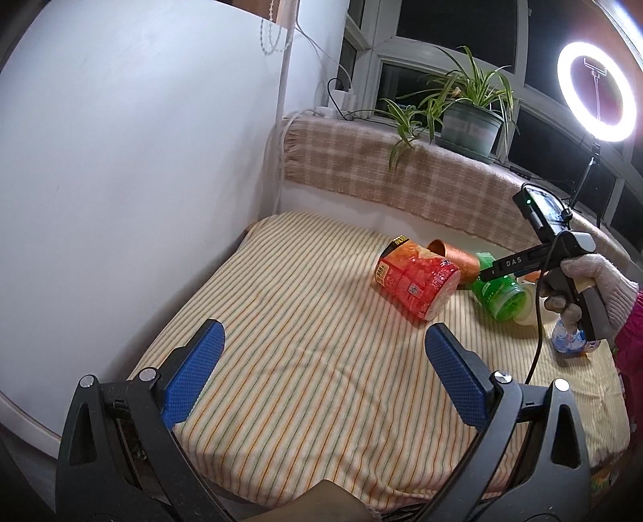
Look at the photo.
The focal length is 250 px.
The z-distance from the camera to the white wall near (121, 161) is 7.3 in.
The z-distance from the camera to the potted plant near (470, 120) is 15.3 in.
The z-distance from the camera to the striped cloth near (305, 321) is 11.2 in.
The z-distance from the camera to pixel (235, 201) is 16.7 in.
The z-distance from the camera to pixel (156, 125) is 8.2 in.
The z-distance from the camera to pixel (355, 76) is 35.2 in.
